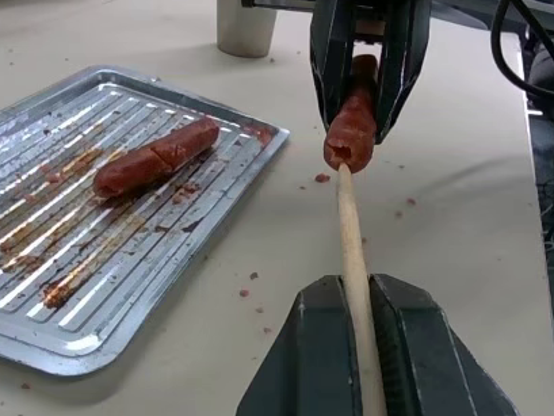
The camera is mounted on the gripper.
Operator: If the image is given a quarter turn clockwise, would the cup end up below or above the sausage?
Robot: below
Operator: If a photographer sorted just the cup and the sausage into near and far layers, would the cup go in the foreground or the background?
Robot: the background
Operator: Which half of the picture would contain the sausage, left or right, after a flip that keeps the top and bottom edges where they are?
Robot: right
Operator: At a constant speed, which of the sausage or the cup would the camera reach later if heading straight for it?
Robot: the cup
Operator: Is the horizontal gap from the tray at column 12, row 264 to the left edge bigger than half the image width?
Robot: no
